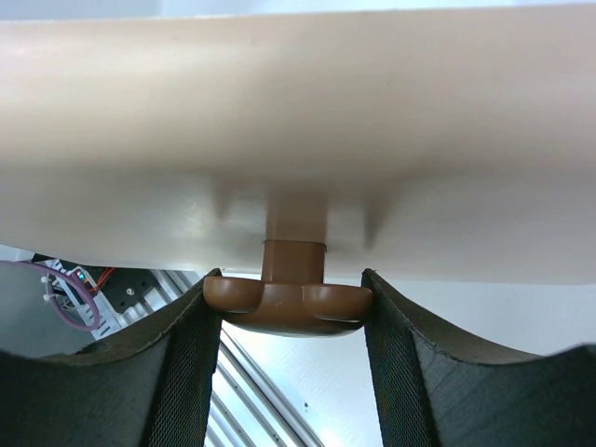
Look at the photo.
Prompt: How far from the camera would you say the brown knob located at (290, 302) is? Report lengths in centimeters.
Response: 11.4 cm

Prompt: In this picture, how far from the camera is the spot at pixel (492, 180)? Report lengths in centimeters.
Response: 8.0 cm

Prompt: Which of these two is further from the camera: the spot at pixel (346, 288), the spot at pixel (95, 112)?
Response: The spot at pixel (346, 288)

Prompt: how far is it the spot at pixel (66, 182) to the brown knob located at (290, 302)
Report lengths in centimeters.
Response: 7.1 cm

Prompt: What depth would a depth sensor at the camera report for the spot at pixel (501, 79)? Report lengths in centimeters.
Response: 7.0 cm

Prompt: distance from the spot at pixel (95, 112) to the spot at pixel (265, 170)? Report lengths in centimeters.
Response: 3.9 cm

Prompt: Work out how far the spot at pixel (70, 48) is from the camera's viewpoint. Report lengths in centimeters.
Response: 7.7 cm

Prompt: Give me the range from the camera to the spot at pixel (265, 170). Report lengths in centimeters.
Response: 8.4 cm

